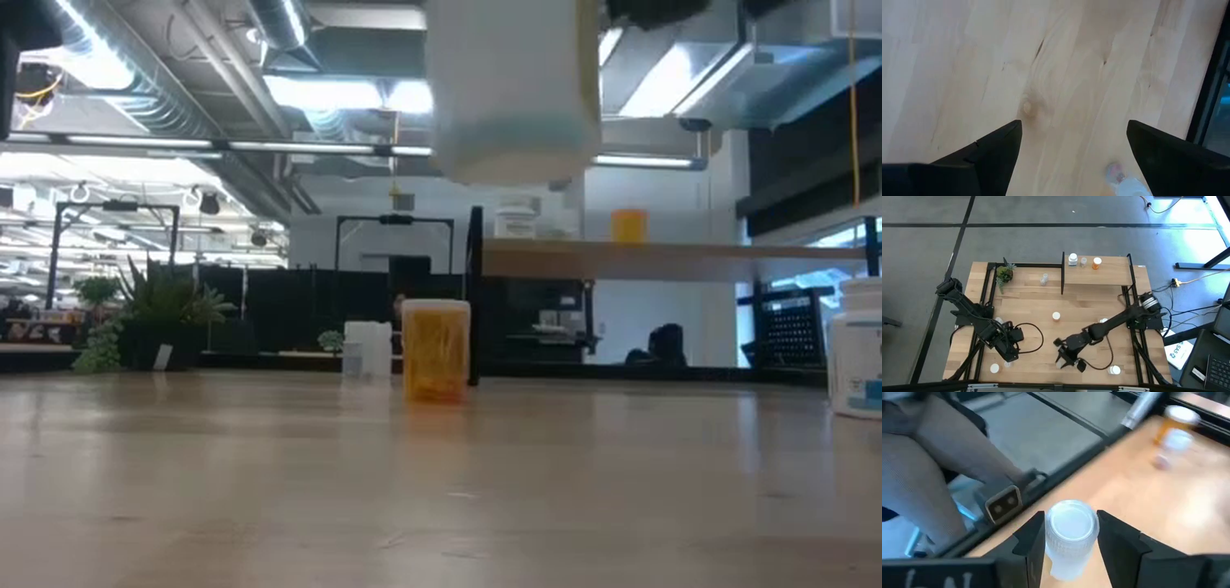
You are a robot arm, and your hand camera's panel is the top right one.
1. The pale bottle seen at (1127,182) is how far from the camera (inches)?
About 7.6 in.
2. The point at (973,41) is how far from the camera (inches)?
About 8.9 in.
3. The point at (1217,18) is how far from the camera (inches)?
About 9.7 in.
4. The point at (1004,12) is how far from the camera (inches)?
About 9.0 in.
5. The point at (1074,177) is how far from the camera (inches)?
About 9.4 in.
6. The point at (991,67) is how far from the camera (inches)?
About 9.0 in.
